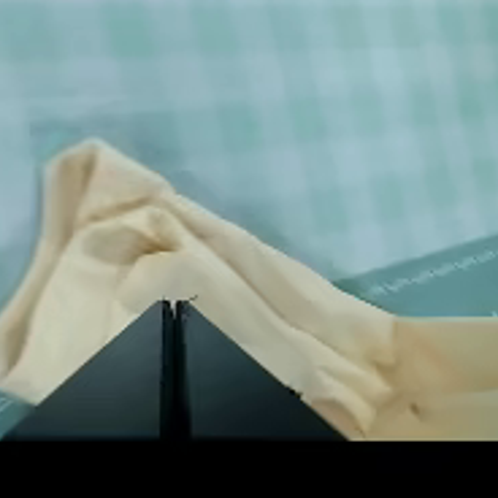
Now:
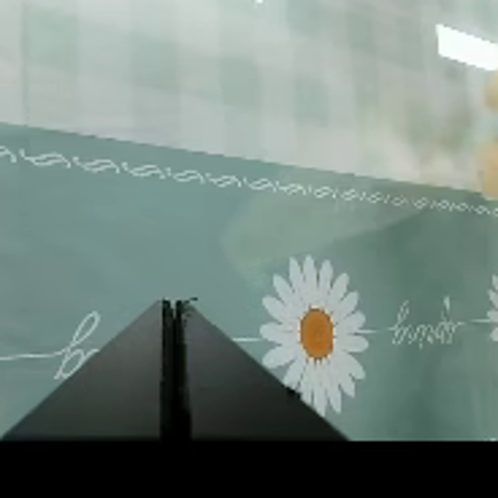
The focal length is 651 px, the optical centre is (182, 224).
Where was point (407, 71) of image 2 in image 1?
[367, 143]
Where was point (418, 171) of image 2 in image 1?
[388, 250]
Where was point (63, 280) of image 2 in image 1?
out of view
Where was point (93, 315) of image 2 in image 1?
out of view
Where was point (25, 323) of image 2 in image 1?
out of view
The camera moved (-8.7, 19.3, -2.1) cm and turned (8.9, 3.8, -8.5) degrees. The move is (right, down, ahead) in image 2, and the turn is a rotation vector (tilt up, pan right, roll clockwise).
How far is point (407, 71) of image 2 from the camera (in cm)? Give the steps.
Same point in image 1: (367, 143)
Lens distortion: small
Corrected for the turn = (367, 143) rotated by (-8.9, -3.8, 8.5) degrees = (323, 269)
Parallax in y = 269 - 71 = 198 px
Pixels from centre = 269 - 224 = 45 px
Depth = (focal length * move down - pixels from centre * move ahead) / parallax = (651 * 19.3 - 45 * (-2.1)) / 198 = (12564.3 - (-94.5)) / 198 = 12658.8 / 198 = 63.9 cm
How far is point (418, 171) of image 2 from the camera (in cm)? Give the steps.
Same point in image 1: (388, 250)
Lens distortion: small
Corrected for the turn = (388, 250) rotated by (-8.9, -3.8, 8.5) degrees = (332, 378)
Parallax in y = 378 - 171 = 207 px
Pixels from centre = 378 - 224 = 154 px
Depth = (focal length * move down - pixels from centre * move ahead) / parallax = (651 * 19.3 - 154 * (-2.1)) / 207 = (12564.3 - (-323.4)) / 207 = 12887.7 / 207 = 62.3 cm
